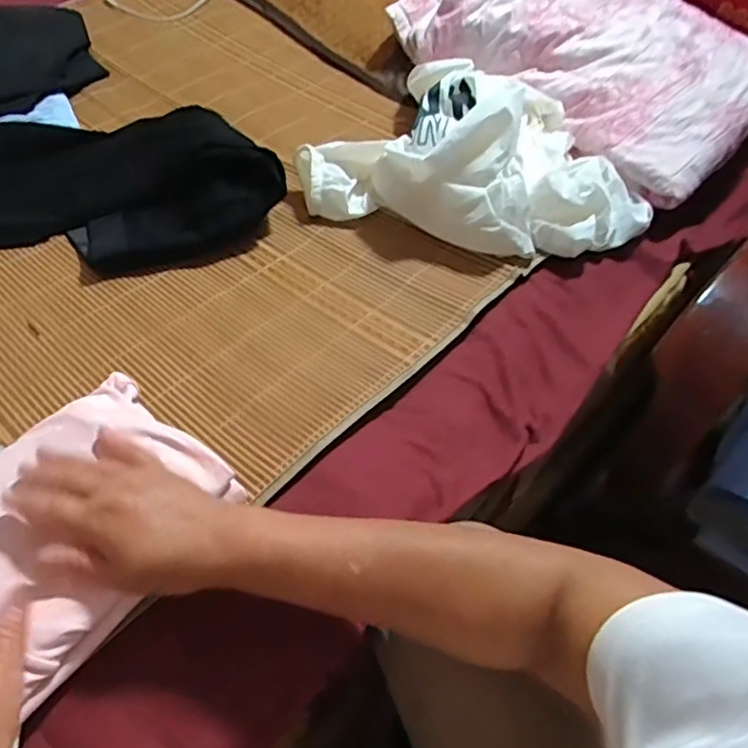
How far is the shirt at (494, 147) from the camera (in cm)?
73.8
